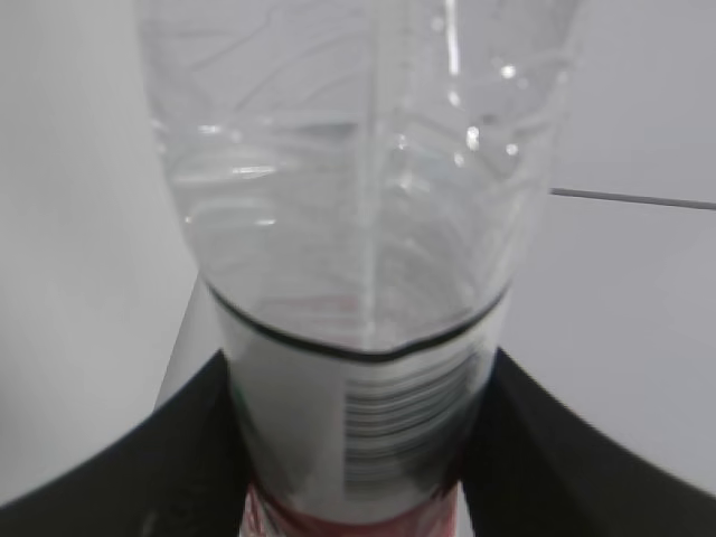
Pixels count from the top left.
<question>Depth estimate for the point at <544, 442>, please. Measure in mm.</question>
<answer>About 76 mm.</answer>
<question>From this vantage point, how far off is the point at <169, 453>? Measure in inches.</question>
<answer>Close to 2.9 in.</answer>
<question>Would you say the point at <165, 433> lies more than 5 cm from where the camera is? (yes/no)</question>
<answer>yes</answer>
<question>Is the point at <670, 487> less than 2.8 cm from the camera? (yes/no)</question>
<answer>no</answer>
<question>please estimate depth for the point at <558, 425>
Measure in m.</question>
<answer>About 0.080 m.</answer>
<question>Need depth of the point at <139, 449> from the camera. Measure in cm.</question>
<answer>Depth: 7.5 cm.</answer>
